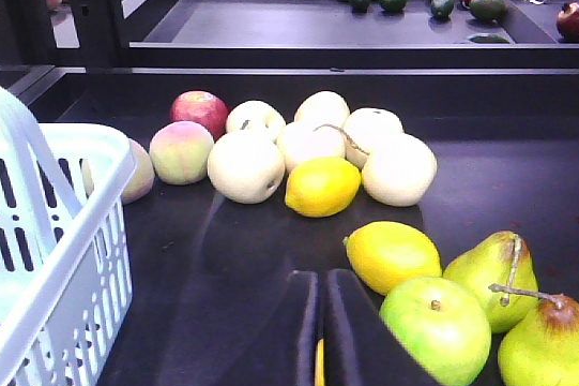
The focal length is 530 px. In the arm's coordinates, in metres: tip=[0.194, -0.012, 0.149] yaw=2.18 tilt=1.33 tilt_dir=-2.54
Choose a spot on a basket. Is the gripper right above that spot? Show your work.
Basket: pixel (54, 256)
Going straight down, the gripper lands: below the picture
Error right in the picture ≈ -0.133 m
Error up in the picture ≈ 0.128 m
Picture right, in the arm's axes = (cos(yaw), sin(yaw)) = (cos(2.18), sin(2.18)) = (-0.572, 0.820)
Picture up, in the arm's axes = (-sin(yaw), cos(yaw)) = (-0.820, -0.572)
Move = error right × picture right + error up × picture up = -0.133 × (-0.572, 0.820) + 0.128 × (-0.820, -0.572) = (-0.029, -0.182) m
New position = tip + move = (0.194, -0.012) + (-0.029, -0.182) = (0.165, -0.194) m
Length of the move = √((-0.029)² + (-0.182)²) = 0.184 m
Lined up (within 0.02 m)? 0.184 ≥ 0.02, so no
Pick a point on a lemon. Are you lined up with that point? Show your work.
Lemon: pixel (389, 253)
Going straight down, the gripper lands: below the picture
Error right in the picture ≈ 0.076 m
Error up in the picture ≈ 0.253 m
Picture right, in the arm's axes = (cos(yaw), sin(yaw)) = (cos(2.18), sin(2.18)) = (-0.572, 0.820)
Picture up, in the arm's axes = (-sin(yaw), cos(yaw)) = (-0.820, -0.572)
Move = error right × picture right + error up × picture up = 0.076 × (-0.572, 0.820) + 0.253 × (-0.820, -0.572) = (-0.251, -0.082) m
New position = tip + move = (0.194, -0.012) + (-0.251, -0.082) = (-0.057, -0.094) m
Length of the move = √((-0.251)² + (-0.082)²) = 0.264 m
Lined up (within 0.02 m)? 0.264 ≥ 0.02, so no
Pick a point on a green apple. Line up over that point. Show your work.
Green apple: pixel (431, 313)
Going straight down, the gripper lands: below the picture
Error right in the picture ≈ 0.093 m
Error up in the picture ≈ 0.170 m
Picture right, in the arm's axes = (cos(yaw), sin(yaw)) = (cos(2.18), sin(2.18)) = (-0.572, 0.820)
Picture up, in the arm's axes = (-sin(yaw), cos(yaw)) = (-0.820, -0.572)
Move = error right × picture right + error up × picture up = 0.093 × (-0.572, 0.820) + 0.170 × (-0.820, -0.572) = (-0.193, -0.021) m
New position = tip + move = (0.194, -0.012) + (-0.193, -0.021) = (0.001, -0.033) m
Length of the move = √((-0.193)² + (-0.021)²) = 0.194 m
Lined up to begin with (within 0.02 m)? 0.194 ≥ 0.02, so no
